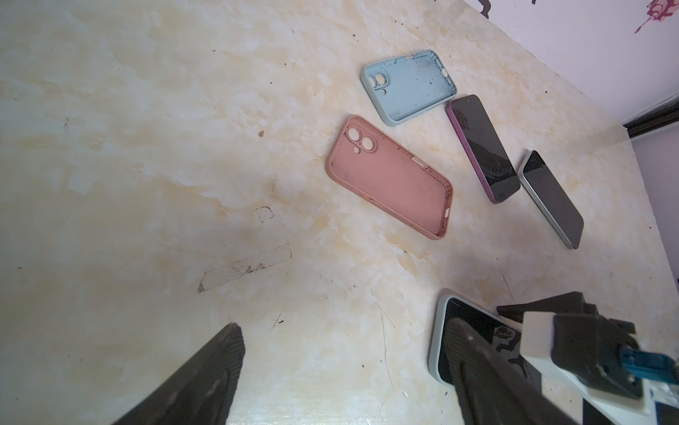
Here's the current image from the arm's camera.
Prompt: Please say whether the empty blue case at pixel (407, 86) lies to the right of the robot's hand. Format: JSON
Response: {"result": true}

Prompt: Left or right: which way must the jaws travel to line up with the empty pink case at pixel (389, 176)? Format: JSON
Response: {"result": "right"}

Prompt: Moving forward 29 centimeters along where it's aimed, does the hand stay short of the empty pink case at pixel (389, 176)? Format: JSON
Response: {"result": false}

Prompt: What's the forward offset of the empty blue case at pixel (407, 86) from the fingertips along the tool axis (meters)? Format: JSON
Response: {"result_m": 0.28}

